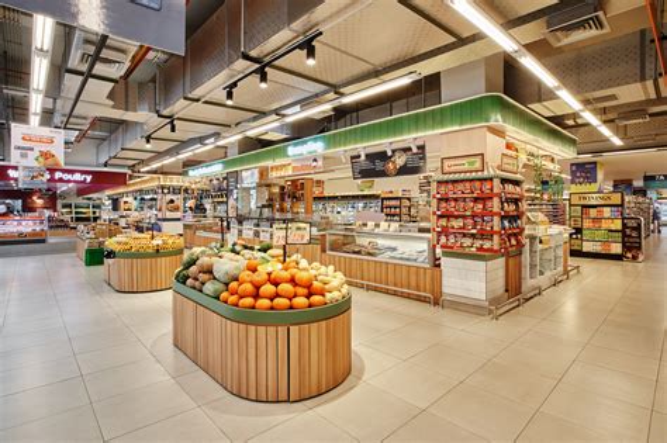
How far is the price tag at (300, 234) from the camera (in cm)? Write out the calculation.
Endpoints: (286, 232), (311, 232)
Actual size ≈ 29.1 cm
Apparent size = 311 - 286 = 25 px
Focal length ≈ 350 px
Distance = focal length × actual size / apparent size = 350 × 29.1 / 25 = 407.4 cm
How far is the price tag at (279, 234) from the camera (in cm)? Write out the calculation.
Endpoints: (279, 223), (279, 246)
Actual size ≈ 26.1 cm
Apparent size = 246 - 223 = 23 px
Distance = focal length × actual size / apparent size = 350 × 26.1 / 23 = 397.2 cm
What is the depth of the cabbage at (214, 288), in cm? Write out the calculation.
Endpoints: (204, 283), (222, 292)
Actual size ≈ 19.8 cm
Apparent size = √((222 - 204)² + (292 - 283)²) = 20 px
Distance = focal length × actual size / apparent size = 350 × 19.8 / 20 = 346.5 cm
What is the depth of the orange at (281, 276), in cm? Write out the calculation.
Endpoints: (270, 277), (291, 277)
Actual size ≈ 20.3 cm
Apparent size = 291 - 270 = 21 px
Distance = focal length × actual size / apparent size = 350 × 20.3 / 21 = 338.3 cm
